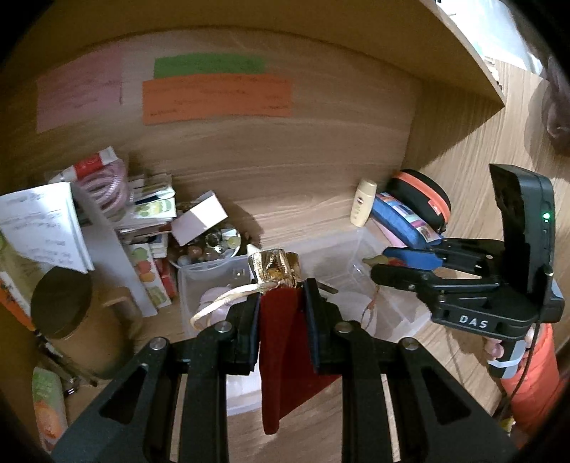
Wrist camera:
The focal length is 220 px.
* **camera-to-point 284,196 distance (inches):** 15.0
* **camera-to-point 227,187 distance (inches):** 12.7
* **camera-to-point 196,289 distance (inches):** 9.0
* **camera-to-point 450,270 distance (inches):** 13.9
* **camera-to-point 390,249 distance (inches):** 7.5
